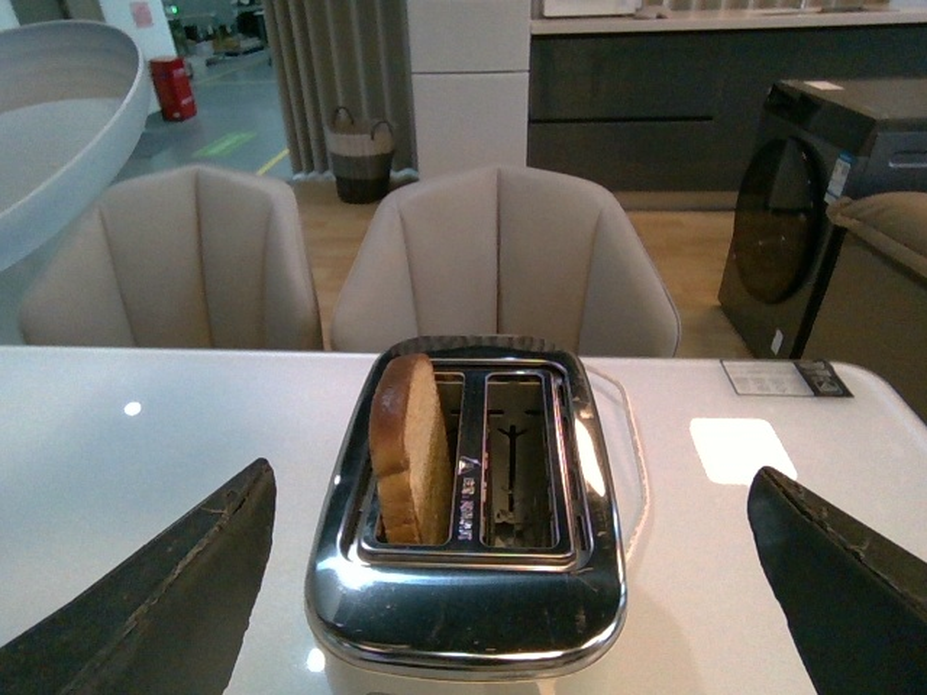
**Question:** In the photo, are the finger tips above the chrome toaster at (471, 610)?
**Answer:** Yes.

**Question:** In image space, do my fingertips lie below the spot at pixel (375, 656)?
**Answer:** No.

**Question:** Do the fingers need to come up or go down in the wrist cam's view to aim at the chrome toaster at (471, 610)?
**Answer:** Shift down, then it points at the chrome toaster.

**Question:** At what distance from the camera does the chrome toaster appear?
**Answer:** That's 252 mm.

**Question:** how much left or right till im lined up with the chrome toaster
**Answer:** About 5 mm to the left.

